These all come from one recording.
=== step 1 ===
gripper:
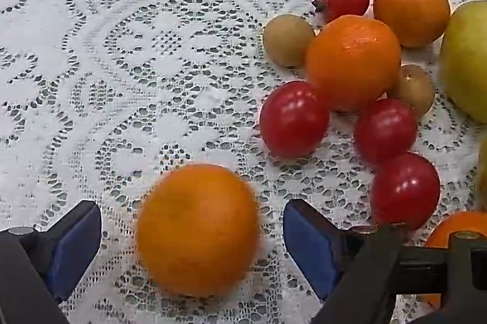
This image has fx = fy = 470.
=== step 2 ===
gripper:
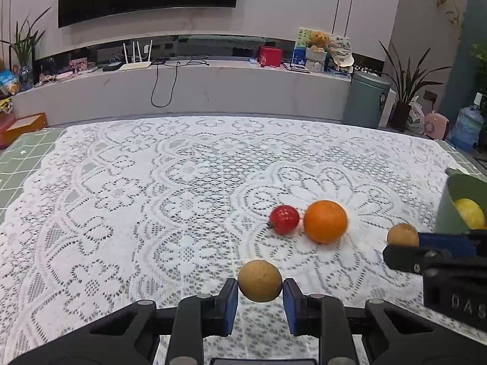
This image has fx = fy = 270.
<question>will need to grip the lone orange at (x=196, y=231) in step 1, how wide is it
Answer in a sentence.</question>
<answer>It's about 4.1 cm across.</answer>
